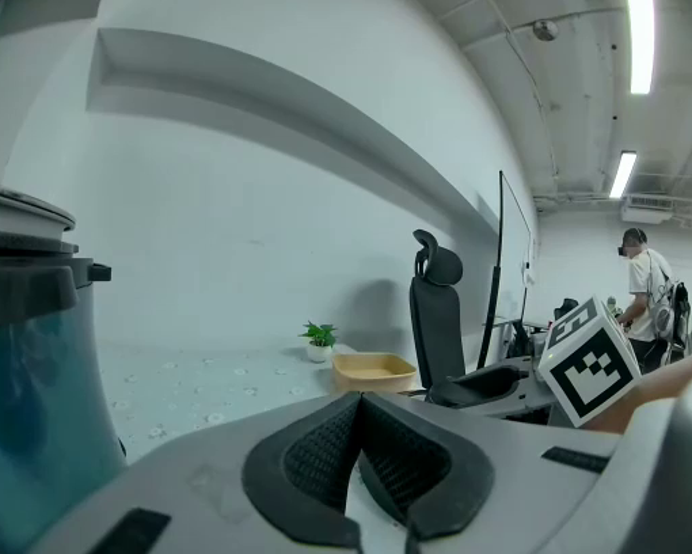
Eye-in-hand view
Operator: The tray — depth? Measure in centimeters. Answer in a sentence.
Robot: The tray sits about 44.1 cm away.
Operator: Is it the point at <406, 110> or the point at <443, 353> that's farther from the camera? Answer in a sentence.
Robot: It would be the point at <406, 110>.
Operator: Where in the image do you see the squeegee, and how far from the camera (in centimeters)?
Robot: This photo doesn't show any squeegee.
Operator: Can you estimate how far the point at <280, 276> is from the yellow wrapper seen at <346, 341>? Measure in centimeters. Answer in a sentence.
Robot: This image doesn't seem to have a yellow wrapper in it.
